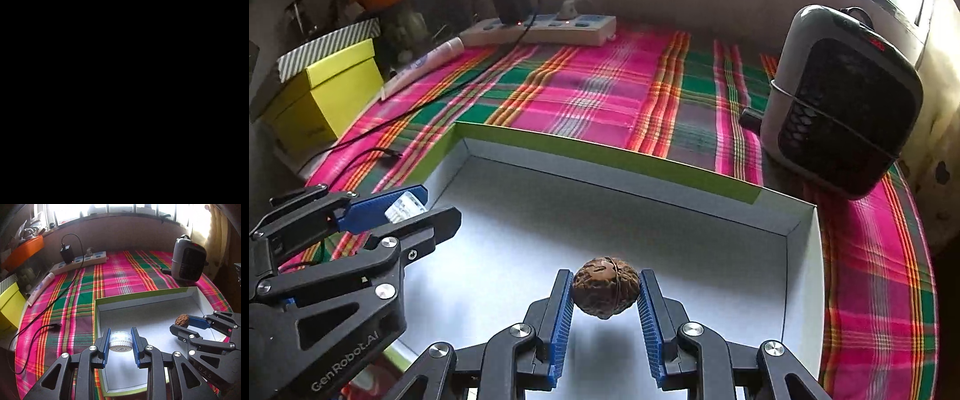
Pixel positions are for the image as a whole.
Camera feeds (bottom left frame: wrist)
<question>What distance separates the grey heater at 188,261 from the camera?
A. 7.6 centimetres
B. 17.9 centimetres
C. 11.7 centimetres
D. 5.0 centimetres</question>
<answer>B. 17.9 centimetres</answer>
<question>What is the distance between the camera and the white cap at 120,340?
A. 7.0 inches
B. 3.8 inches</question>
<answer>B. 3.8 inches</answer>
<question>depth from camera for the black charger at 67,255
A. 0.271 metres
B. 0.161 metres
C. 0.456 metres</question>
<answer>A. 0.271 metres</answer>
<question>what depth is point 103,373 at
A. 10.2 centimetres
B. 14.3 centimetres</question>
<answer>A. 10.2 centimetres</answer>
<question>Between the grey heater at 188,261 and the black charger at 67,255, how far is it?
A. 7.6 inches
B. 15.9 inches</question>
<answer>B. 15.9 inches</answer>
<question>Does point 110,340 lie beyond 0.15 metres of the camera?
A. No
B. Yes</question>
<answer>A. No</answer>
